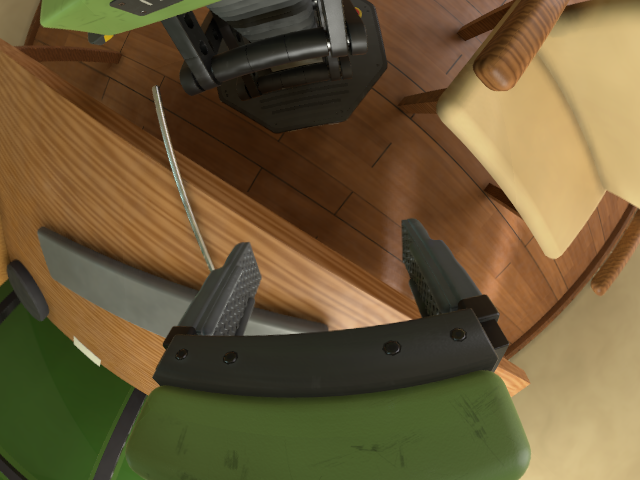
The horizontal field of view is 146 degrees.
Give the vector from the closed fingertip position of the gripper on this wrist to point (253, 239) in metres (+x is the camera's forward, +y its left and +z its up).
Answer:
(0.157, 0.088, 0.007)

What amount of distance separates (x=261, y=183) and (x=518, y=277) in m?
1.563

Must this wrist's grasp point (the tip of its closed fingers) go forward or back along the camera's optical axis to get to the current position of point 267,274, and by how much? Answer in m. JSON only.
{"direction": "forward", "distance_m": 0.181}

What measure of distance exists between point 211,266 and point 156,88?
245 millimetres

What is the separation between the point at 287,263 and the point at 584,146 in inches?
32.30

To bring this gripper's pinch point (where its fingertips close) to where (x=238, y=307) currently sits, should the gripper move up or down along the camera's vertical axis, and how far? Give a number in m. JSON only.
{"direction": "down", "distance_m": 0.028}

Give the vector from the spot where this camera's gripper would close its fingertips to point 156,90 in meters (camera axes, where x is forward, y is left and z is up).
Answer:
(0.062, 0.196, 0.182)

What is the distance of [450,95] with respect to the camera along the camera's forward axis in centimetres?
40.2

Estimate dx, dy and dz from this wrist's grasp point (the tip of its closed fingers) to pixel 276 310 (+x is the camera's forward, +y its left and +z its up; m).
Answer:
(0.212, 0.070, -0.100)

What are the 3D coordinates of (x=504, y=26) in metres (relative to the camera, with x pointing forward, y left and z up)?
(0.191, -0.259, 0.299)

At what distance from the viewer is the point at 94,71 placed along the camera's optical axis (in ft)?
2.384

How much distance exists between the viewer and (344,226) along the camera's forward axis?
110.7 cm

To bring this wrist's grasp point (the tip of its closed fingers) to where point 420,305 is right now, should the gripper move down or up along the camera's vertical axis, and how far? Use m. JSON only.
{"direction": "down", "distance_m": 0.024}

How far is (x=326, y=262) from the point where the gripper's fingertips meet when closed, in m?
0.186

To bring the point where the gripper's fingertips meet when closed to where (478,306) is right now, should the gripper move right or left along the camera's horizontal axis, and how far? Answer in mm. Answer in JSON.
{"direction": "right", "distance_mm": 48}

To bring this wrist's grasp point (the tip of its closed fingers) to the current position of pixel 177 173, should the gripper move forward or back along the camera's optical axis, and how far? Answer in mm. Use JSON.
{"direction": "forward", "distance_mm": 111}

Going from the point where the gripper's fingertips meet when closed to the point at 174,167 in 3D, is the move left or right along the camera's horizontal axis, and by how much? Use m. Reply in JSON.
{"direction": "left", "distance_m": 0.180}

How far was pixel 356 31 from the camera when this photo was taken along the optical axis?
234 mm

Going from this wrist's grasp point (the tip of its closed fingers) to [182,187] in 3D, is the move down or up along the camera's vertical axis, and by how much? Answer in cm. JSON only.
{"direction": "up", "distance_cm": 7.1}

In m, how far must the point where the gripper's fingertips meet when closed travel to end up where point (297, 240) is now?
0.186
